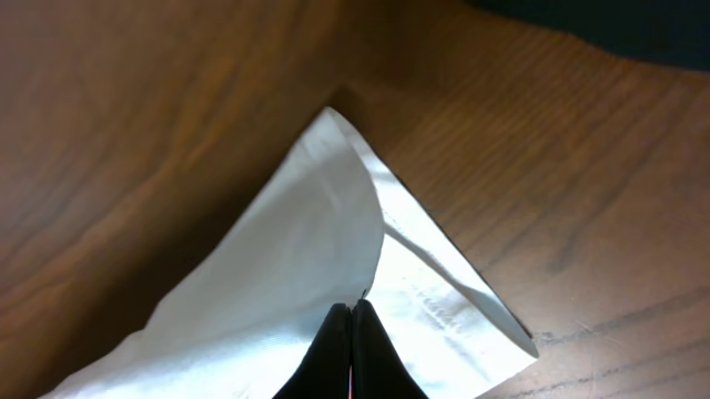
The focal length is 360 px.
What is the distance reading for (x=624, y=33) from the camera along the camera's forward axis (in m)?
0.161

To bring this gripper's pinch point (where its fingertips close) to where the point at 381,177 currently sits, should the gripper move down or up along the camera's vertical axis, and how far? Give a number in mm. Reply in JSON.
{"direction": "up", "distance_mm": 46}

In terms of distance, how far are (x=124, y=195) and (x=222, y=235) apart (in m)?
0.083

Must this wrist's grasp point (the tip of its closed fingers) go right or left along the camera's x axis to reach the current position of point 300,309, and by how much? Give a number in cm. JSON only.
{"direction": "left", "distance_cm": 2.8}

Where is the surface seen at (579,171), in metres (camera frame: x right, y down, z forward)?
(0.111, -0.013, 0.174)

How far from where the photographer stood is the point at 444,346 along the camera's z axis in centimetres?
20.4

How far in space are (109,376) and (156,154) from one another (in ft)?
0.481

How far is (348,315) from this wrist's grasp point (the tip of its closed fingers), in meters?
0.014

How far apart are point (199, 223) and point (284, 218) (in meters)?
0.069

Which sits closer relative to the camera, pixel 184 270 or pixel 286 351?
pixel 286 351

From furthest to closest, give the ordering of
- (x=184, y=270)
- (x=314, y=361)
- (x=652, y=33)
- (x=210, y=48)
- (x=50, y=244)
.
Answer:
(x=50, y=244), (x=184, y=270), (x=210, y=48), (x=652, y=33), (x=314, y=361)

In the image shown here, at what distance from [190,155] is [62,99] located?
11.4 cm

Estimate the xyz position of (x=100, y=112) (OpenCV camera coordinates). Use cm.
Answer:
(-17.6, -6.0, 24.9)

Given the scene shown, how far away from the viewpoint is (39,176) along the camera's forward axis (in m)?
0.275

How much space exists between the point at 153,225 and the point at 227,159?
0.079 m

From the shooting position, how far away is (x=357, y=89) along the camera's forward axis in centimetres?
19.8

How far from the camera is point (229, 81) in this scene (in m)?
0.219

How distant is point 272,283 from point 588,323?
169 millimetres

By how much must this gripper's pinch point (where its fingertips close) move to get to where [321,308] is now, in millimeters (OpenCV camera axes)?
(-16, 25, 98)

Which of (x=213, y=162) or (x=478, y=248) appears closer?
(x=478, y=248)

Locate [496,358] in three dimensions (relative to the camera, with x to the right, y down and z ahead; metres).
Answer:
(0.079, 0.088, 0.196)

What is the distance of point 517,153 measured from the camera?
180 mm

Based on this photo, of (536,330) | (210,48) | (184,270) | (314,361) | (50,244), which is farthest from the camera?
(50,244)

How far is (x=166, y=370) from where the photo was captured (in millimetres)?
217

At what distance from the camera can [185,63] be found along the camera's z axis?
225 mm

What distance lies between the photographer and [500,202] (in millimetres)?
186
